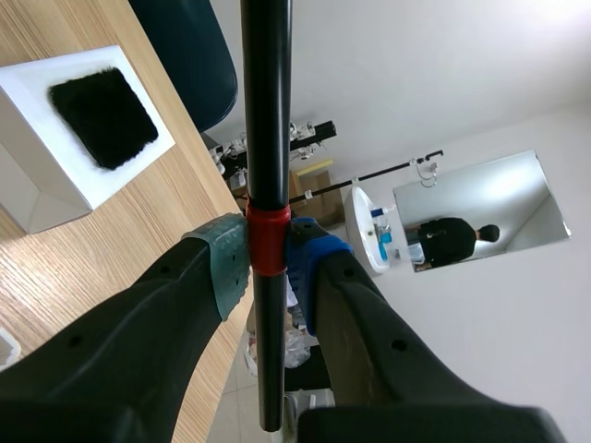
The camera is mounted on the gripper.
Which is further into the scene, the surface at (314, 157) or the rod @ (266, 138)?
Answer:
My answer is the surface at (314, 157).
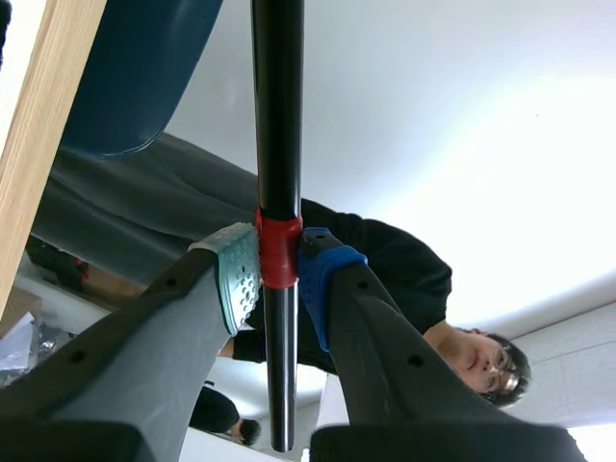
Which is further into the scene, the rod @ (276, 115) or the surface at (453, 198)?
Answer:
My answer is the surface at (453, 198).
